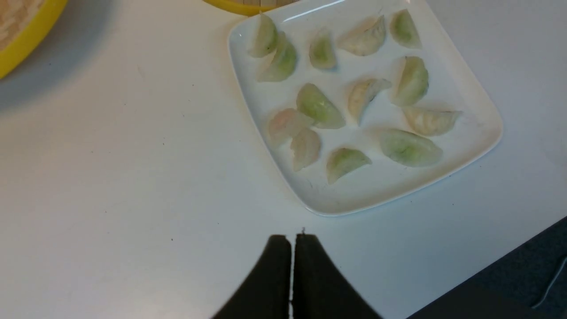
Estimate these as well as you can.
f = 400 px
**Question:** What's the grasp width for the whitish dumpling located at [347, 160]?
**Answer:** approx. 0.026 metres

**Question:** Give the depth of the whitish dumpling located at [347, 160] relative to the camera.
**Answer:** approx. 0.385 metres

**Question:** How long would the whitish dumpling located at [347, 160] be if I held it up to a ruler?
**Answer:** approx. 0.040 metres

